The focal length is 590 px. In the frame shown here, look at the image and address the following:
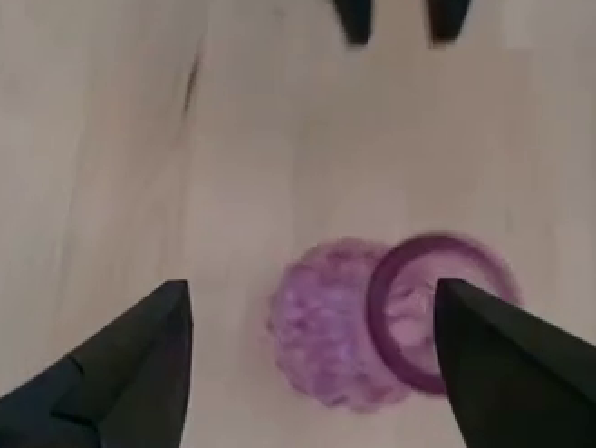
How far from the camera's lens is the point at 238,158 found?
0.826 feet

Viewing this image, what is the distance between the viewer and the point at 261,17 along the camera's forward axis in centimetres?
26.9

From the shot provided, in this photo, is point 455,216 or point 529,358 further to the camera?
point 455,216

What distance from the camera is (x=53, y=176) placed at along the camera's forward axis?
0.234 metres

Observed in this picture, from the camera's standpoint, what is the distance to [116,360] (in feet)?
0.238

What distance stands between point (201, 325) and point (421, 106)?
0.139 m

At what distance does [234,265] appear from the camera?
24.2 cm

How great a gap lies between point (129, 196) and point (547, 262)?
7.26 inches

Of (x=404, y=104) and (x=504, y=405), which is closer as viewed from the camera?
(x=504, y=405)

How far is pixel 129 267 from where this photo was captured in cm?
23.3

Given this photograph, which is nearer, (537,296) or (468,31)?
(537,296)

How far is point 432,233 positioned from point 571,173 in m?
0.076

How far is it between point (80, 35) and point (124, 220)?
85mm

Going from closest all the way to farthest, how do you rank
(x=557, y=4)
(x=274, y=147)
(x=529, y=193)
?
1. (x=274, y=147)
2. (x=529, y=193)
3. (x=557, y=4)

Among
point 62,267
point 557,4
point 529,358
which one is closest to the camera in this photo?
point 529,358

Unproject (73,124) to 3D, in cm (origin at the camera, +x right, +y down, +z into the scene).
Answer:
(-9.5, -4.2, 24.0)

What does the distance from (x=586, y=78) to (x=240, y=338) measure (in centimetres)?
20.8

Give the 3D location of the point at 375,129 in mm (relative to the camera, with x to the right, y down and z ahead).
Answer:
(34, -42, 268)

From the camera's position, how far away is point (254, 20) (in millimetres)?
267

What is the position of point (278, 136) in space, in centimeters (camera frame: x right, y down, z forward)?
(-0.9, -3.8, 25.8)

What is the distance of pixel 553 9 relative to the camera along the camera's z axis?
11.85 inches

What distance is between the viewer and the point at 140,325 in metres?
0.083

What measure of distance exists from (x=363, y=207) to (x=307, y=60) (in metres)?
0.072
